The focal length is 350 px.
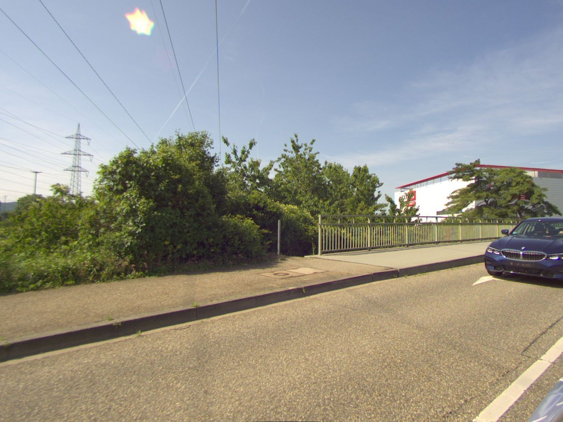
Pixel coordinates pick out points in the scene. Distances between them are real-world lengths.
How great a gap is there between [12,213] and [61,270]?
8.48 ft

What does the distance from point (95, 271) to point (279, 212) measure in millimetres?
6082

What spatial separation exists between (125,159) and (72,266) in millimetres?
2342

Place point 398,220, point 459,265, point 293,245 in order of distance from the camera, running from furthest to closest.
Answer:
point 398,220 → point 293,245 → point 459,265

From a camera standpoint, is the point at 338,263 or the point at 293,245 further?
the point at 293,245

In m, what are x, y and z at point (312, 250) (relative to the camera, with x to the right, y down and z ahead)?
(1.08, 1.32, 12.01)

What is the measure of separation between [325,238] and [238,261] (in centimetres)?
322

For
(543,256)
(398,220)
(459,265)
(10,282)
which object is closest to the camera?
(10,282)

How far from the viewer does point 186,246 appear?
26.1ft

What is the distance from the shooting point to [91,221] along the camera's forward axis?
25.4 feet

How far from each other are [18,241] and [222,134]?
848 cm

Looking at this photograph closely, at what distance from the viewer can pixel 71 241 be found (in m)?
7.77

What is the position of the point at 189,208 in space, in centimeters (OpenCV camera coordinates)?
(-219, -5, 833)

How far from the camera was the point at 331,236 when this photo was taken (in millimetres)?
11000

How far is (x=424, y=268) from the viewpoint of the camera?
870cm

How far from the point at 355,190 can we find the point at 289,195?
6.63 metres

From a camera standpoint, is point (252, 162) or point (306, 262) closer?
point (306, 262)

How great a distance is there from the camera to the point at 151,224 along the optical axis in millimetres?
7446

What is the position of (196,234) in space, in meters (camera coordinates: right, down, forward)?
(-1.97, 0.52, 8.16)

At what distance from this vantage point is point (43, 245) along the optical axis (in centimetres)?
761

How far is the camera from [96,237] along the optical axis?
7.53 m

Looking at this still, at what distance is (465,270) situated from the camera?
878 cm

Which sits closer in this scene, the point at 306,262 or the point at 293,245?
the point at 306,262
